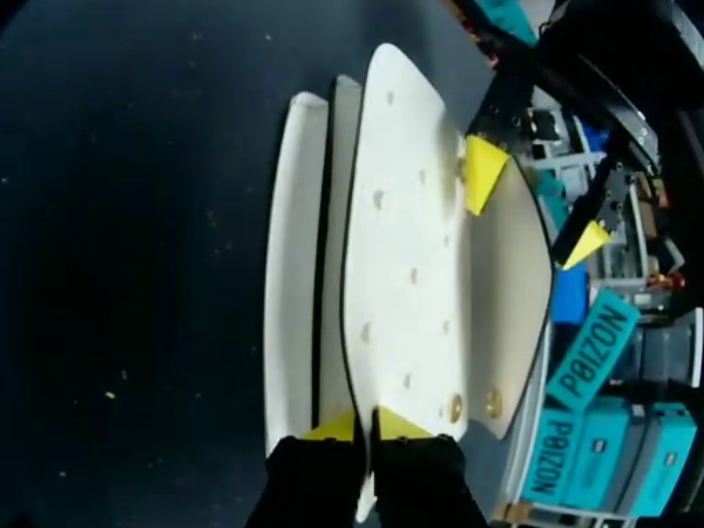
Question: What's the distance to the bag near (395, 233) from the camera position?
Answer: roughly 0.116 m

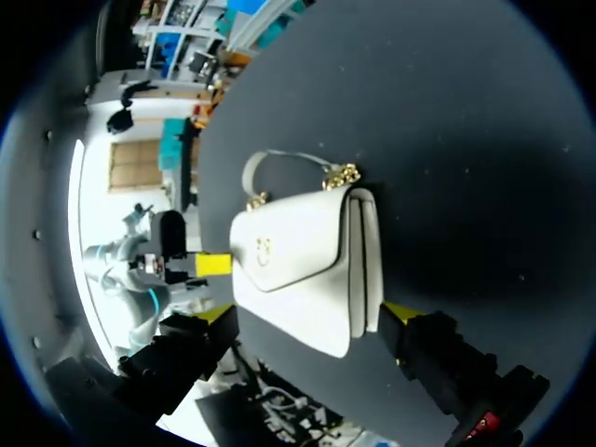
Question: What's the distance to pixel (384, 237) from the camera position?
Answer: roughly 0.158 m

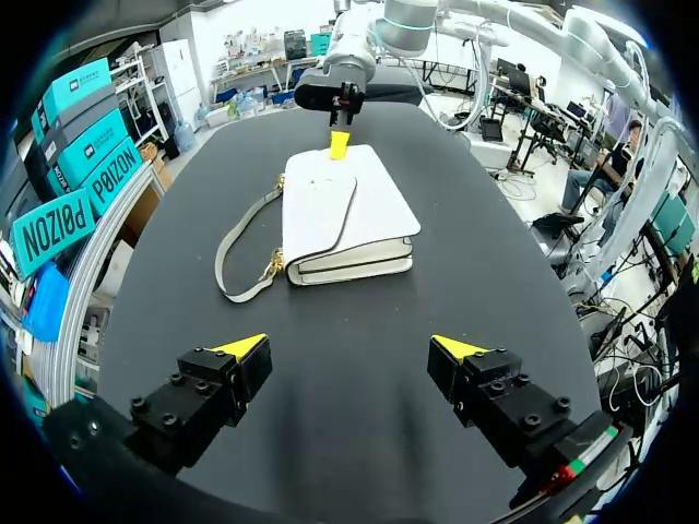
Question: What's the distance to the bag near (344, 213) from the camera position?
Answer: roughly 0.236 m

